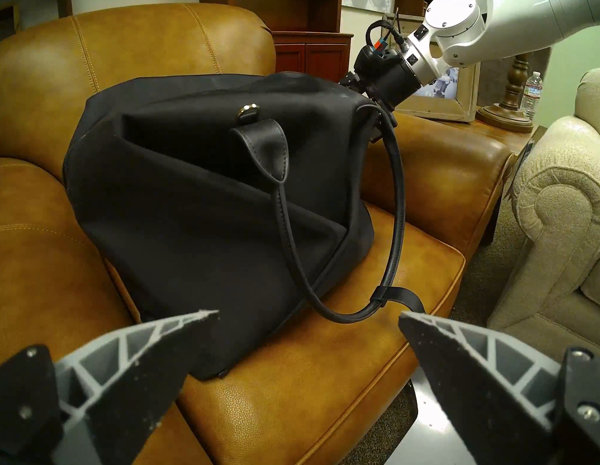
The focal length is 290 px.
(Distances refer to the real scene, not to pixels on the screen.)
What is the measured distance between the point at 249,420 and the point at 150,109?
306 mm

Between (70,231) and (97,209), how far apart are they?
223 millimetres

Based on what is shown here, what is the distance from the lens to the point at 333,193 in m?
0.316

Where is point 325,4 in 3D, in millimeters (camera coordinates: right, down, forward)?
(171, -1599, 1852)

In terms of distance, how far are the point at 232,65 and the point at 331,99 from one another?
54.8 centimetres

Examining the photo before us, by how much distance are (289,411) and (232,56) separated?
2.576 ft

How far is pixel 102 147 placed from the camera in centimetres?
18.3

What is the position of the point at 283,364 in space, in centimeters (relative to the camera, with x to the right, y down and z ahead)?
(-2.0, 16.0, 33.9)

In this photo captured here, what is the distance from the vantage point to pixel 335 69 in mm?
1924

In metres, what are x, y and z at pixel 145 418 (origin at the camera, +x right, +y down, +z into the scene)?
(-0.041, 0.049, 0.069)

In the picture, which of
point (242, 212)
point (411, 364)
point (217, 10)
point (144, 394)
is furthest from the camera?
point (217, 10)

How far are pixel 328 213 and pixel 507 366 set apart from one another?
0.260 meters

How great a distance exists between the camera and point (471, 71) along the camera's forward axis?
820mm

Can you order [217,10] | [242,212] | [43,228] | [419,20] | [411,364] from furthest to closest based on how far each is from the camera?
[419,20] → [217,10] → [411,364] → [43,228] → [242,212]

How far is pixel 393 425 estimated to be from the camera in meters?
0.629

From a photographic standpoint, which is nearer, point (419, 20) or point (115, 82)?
point (115, 82)

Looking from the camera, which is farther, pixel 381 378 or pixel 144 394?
pixel 381 378

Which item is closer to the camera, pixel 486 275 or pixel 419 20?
pixel 419 20

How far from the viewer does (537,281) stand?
0.677m

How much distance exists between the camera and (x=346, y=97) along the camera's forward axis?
31.2 centimetres

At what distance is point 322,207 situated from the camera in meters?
0.311

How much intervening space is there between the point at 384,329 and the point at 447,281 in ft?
0.566

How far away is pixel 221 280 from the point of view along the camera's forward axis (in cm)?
26.7
